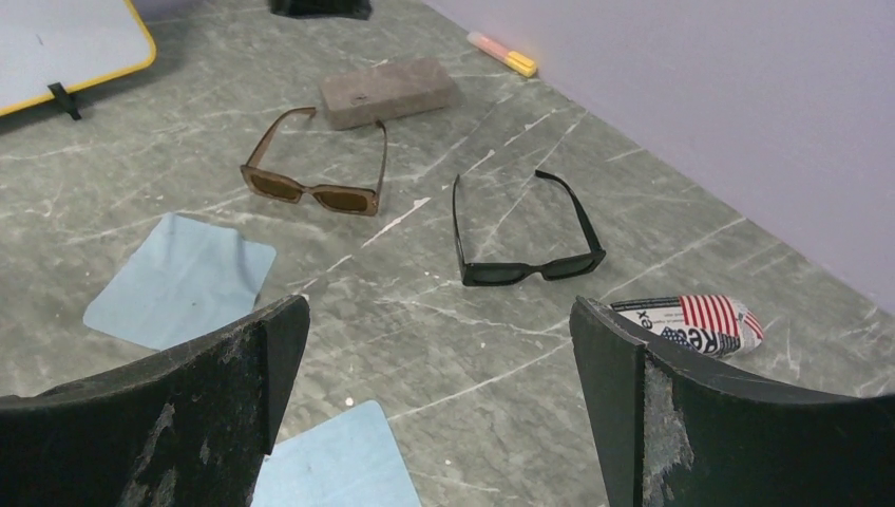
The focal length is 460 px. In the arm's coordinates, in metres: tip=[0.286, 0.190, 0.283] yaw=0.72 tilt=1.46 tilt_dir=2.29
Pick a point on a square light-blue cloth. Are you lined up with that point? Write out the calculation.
Square light-blue cloth: at (185, 287)
Going straight down, the gripper lands at: (420, 460)
Offset right in the image ≈ -0.233 m
Offset up in the image ≈ 0.146 m
Image right, in the arm's axes = (cos(yaw), sin(yaw)) = (cos(0.72), sin(0.72)) = (0.752, 0.659)
Image up, in the arm's axes = (-sin(yaw), cos(yaw)) = (-0.659, 0.752)
Move = offset right × image right + offset up × image up = -0.233 × (0.752, 0.659) + 0.146 × (-0.659, 0.752) = (-0.271, -0.044) m
Goal = tip + move = (0.286, 0.190) + (-0.271, -0.044) = (0.015, 0.146) m
Length of the move = √((-0.271)² + (-0.044)²) = 0.275 m
Lined up (within 0.02 m)? 0.275 ≥ 0.02, so no
